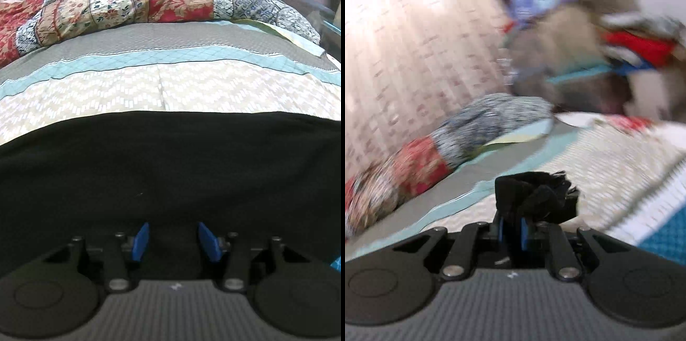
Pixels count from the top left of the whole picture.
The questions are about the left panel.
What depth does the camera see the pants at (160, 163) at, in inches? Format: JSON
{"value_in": 7}
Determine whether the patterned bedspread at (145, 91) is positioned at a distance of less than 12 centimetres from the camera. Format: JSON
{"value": false}
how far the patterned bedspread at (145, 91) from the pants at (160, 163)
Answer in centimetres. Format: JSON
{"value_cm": 16}
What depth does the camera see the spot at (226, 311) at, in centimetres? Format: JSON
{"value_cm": 4}
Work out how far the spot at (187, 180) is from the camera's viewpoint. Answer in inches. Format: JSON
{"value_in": 6}
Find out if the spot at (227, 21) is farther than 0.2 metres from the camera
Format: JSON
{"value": true}
